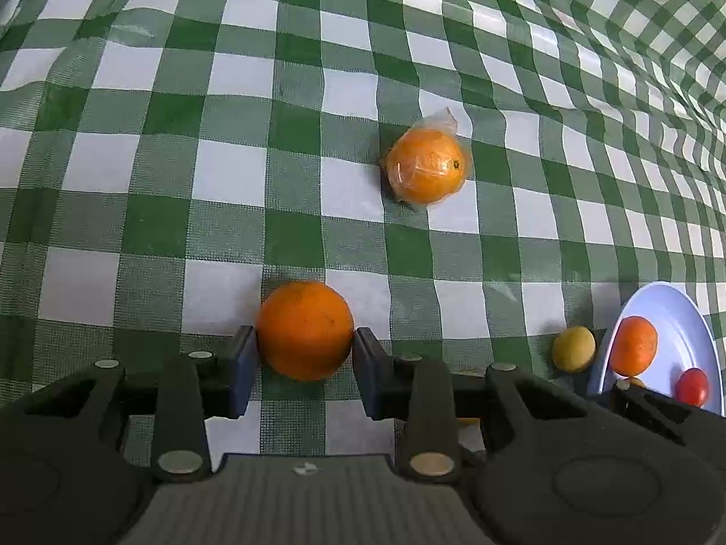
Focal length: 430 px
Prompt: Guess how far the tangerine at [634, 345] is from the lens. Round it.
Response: 19 cm

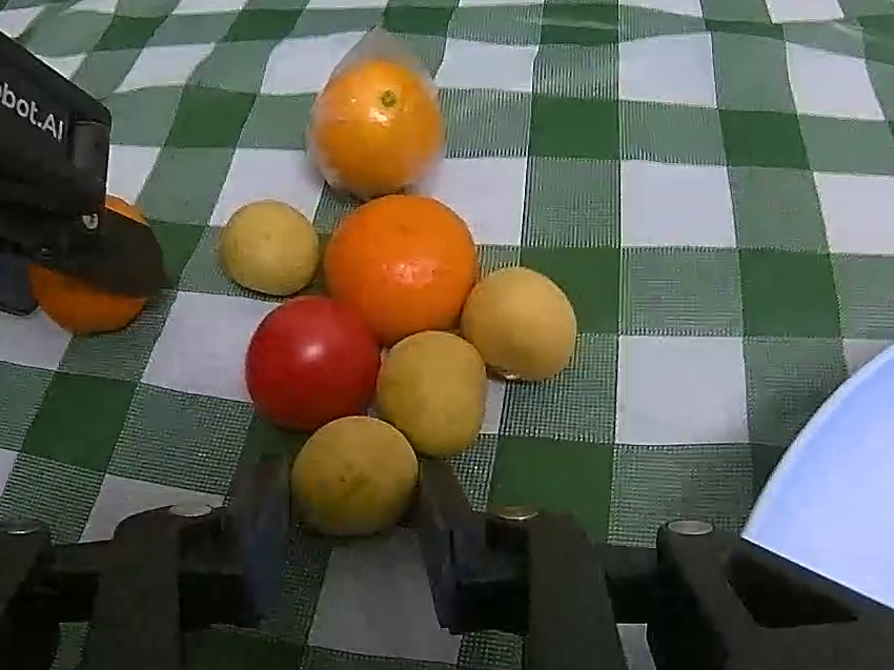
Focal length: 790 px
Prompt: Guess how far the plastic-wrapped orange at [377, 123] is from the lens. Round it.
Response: 21 cm

